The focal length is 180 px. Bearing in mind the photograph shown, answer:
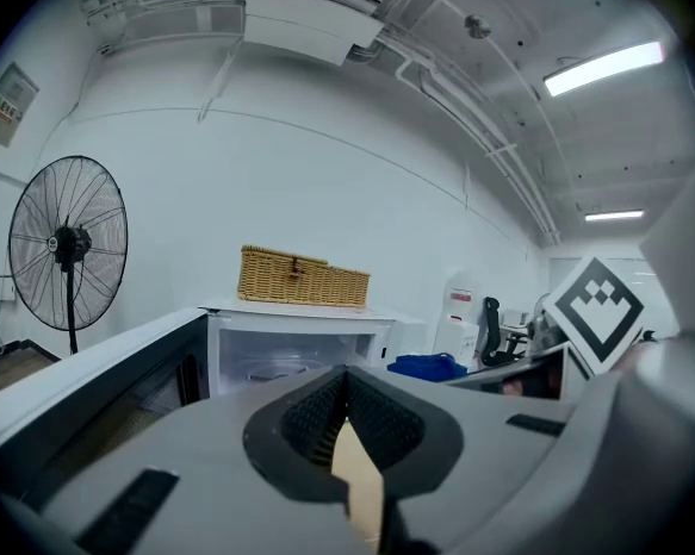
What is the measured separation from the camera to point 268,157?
41.16 inches

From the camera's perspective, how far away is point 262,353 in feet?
1.653

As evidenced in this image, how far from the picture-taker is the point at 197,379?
16.8 cm

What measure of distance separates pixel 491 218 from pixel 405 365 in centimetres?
292.0

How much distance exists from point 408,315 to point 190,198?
183.4cm

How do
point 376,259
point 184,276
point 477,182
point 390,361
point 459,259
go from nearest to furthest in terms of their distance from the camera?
point 390,361, point 184,276, point 376,259, point 459,259, point 477,182

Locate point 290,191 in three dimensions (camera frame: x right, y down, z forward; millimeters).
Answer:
(-382, -582, 1111)

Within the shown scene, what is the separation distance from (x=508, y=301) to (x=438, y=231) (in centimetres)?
198.4

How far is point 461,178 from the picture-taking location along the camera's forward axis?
1.843m

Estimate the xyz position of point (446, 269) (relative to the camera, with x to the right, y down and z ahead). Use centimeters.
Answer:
(98.6, -7.7, 167.3)

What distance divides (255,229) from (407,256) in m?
1.169

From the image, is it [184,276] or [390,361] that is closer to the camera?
[390,361]

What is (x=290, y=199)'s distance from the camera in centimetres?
111.1

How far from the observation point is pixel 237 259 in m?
0.998

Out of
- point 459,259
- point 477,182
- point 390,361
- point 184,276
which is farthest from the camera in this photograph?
point 477,182

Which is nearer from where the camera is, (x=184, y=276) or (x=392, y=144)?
(x=184, y=276)

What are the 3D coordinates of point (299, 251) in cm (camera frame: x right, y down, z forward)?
(-31.0, -16.7, 114.2)

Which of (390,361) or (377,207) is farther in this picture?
(377,207)

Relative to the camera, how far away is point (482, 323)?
1978 millimetres

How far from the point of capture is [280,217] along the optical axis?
1.091 m

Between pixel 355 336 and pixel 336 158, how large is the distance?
133.7cm

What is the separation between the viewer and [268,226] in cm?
106.4

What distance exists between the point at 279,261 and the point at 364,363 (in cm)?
28.0
